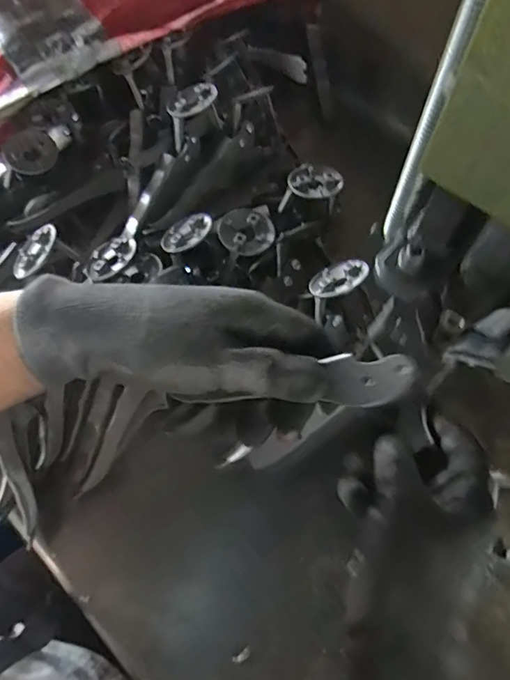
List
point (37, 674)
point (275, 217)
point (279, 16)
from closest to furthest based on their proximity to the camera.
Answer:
point (37, 674) < point (275, 217) < point (279, 16)

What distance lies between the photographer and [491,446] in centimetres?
35.9

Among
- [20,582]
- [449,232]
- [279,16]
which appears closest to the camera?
[449,232]

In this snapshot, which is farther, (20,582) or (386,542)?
(20,582)

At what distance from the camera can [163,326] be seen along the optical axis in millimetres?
211

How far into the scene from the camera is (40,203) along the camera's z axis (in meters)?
0.409

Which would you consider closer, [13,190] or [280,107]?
[13,190]

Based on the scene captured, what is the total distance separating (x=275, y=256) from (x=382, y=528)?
0.725 ft

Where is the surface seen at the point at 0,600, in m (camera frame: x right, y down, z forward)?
(-0.232, 0.237, 0.440)

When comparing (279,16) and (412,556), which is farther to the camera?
(279,16)

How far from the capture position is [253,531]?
0.444 m

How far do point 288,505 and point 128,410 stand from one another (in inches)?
7.30

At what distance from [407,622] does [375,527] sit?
4.4 cm

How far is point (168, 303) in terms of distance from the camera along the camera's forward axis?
0.217 m

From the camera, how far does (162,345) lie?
20.9 centimetres

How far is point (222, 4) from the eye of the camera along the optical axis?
1.424ft

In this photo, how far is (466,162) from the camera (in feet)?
0.481

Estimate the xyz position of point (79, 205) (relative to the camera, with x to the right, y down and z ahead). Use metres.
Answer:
(-0.153, -0.118, 0.423)

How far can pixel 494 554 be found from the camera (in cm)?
32.2

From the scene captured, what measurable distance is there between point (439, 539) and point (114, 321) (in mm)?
185

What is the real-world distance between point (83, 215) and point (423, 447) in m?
0.335

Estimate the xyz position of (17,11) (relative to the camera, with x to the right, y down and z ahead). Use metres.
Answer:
(-0.211, -0.291, 0.429)

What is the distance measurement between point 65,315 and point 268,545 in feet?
1.034
